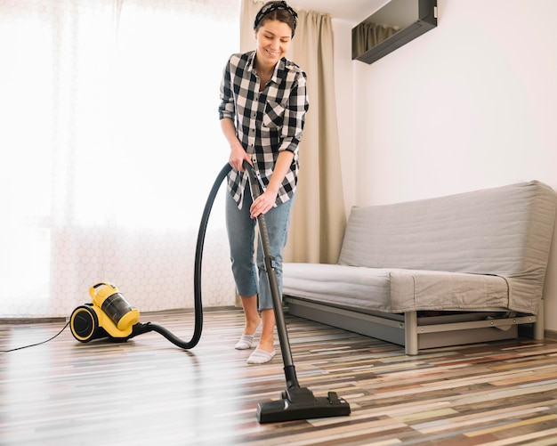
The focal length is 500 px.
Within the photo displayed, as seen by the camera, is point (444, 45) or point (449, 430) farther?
point (444, 45)

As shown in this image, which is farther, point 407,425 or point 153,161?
point 153,161

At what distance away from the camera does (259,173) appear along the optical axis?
80.7 inches

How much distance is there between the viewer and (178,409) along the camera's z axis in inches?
54.6

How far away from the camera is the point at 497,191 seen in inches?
99.6

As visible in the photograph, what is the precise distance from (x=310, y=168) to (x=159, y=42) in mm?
1400

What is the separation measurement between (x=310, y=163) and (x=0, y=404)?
273cm

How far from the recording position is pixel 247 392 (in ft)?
5.08

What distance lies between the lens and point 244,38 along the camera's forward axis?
366 cm

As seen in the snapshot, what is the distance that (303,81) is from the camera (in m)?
1.97

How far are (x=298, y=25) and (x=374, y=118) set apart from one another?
936 mm

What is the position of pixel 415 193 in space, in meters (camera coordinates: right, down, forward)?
(0.92, -0.20, 3.37)

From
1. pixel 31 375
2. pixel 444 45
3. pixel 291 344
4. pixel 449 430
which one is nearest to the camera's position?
pixel 449 430

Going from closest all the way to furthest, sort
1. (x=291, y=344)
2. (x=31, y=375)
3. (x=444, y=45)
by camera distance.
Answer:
1. (x=31, y=375)
2. (x=291, y=344)
3. (x=444, y=45)

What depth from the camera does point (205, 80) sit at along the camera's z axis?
3.62 m

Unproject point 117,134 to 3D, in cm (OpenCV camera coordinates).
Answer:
(-108, -59, 338)

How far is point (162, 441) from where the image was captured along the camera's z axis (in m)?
1.16

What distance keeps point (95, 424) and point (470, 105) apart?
2602mm

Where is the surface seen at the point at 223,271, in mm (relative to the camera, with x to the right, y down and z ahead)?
(-392, 344, 3600)

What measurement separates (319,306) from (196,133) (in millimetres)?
1538

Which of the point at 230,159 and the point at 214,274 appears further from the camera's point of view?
the point at 214,274

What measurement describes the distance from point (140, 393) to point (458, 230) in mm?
1851

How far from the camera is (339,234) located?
385 cm
